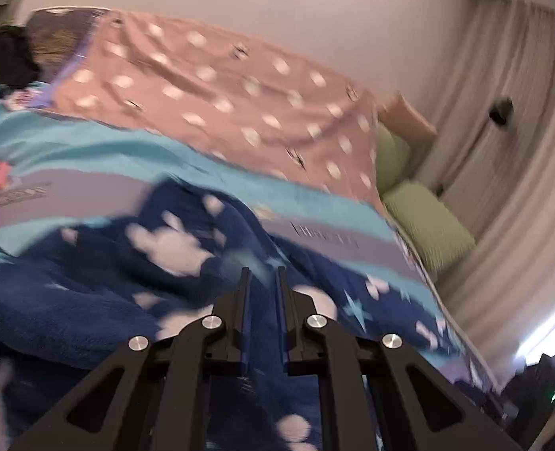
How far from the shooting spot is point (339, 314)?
30.0cm

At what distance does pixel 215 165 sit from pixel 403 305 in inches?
22.39

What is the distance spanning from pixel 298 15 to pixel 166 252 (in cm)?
124.5

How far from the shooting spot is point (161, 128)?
1.905 ft

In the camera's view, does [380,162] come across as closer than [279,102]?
No

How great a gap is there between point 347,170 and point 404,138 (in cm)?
61.0

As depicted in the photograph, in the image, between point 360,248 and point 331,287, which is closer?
point 331,287

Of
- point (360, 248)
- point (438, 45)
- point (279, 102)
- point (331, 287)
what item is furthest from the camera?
point (438, 45)

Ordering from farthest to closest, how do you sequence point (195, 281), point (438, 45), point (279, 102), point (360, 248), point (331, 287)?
1. point (438, 45)
2. point (279, 102)
3. point (360, 248)
4. point (331, 287)
5. point (195, 281)

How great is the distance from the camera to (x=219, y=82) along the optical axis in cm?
82.5

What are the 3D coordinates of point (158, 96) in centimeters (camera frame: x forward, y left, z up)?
(67.2, 39.9, 43.3)

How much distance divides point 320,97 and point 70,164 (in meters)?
1.028

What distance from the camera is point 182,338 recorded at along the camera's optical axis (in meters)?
0.065

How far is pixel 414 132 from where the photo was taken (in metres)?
1.245

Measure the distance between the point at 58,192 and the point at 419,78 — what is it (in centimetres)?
186.6

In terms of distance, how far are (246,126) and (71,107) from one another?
61.8 cm

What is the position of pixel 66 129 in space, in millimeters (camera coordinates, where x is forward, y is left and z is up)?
(398, 514, 229)

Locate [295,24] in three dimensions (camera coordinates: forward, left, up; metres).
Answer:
(0.892, -0.103, 0.970)

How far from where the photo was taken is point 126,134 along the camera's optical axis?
1.577 feet

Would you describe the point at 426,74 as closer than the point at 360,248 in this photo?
No

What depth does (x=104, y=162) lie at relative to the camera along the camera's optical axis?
40.7 cm

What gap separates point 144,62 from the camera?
675 mm

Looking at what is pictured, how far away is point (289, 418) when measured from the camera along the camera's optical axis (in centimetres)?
16.3
